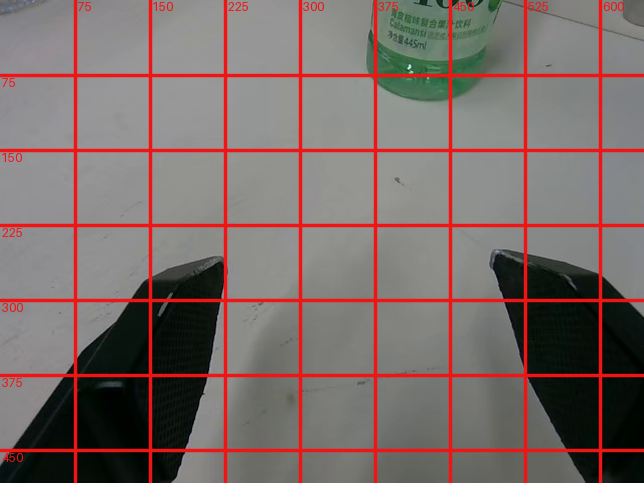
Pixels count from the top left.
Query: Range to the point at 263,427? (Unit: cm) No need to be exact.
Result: 11
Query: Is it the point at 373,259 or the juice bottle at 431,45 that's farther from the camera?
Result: juice bottle at 431,45
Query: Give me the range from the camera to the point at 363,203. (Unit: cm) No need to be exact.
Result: 16
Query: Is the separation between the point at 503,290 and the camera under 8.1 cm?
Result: No.
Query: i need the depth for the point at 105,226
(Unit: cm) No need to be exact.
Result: 15
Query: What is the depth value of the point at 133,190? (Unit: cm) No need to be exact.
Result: 17
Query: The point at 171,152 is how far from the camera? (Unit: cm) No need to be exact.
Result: 18
